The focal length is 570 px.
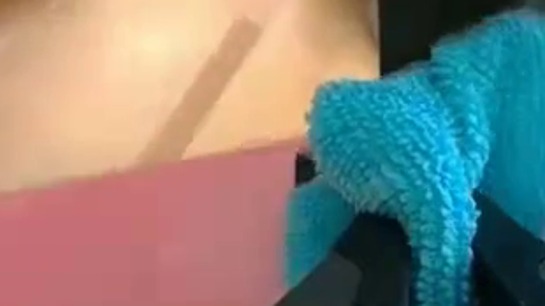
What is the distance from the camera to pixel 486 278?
0.066 m

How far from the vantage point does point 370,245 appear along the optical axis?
7.6cm

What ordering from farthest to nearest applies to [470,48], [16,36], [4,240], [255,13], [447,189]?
1. [255,13]
2. [16,36]
3. [4,240]
4. [470,48]
5. [447,189]

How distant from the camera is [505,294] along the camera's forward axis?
0.200 feet

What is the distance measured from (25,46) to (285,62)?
131 millimetres

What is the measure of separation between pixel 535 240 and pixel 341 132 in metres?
0.036

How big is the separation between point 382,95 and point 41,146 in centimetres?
20.5

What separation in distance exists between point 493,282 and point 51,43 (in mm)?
267

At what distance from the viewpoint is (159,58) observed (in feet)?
1.008

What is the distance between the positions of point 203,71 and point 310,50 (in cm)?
7.3

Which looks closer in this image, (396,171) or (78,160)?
(396,171)

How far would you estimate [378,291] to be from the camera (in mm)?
64

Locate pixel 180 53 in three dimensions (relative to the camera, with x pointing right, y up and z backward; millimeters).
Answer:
(-47, 53, -313)

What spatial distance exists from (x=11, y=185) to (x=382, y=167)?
0.672 ft

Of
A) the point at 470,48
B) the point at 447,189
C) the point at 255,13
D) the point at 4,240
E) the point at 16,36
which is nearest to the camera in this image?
the point at 447,189

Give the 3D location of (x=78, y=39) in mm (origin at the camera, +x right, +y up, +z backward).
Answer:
(-92, 56, -295)

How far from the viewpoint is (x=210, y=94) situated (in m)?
0.309

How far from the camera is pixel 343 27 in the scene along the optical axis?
372 mm

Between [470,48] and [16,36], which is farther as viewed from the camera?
[16,36]

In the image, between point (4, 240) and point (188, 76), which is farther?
point (188, 76)

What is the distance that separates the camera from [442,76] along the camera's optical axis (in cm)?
10.0

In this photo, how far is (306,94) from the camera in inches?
13.11

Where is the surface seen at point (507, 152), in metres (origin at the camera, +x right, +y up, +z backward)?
(0.043, 0.000, -0.099)
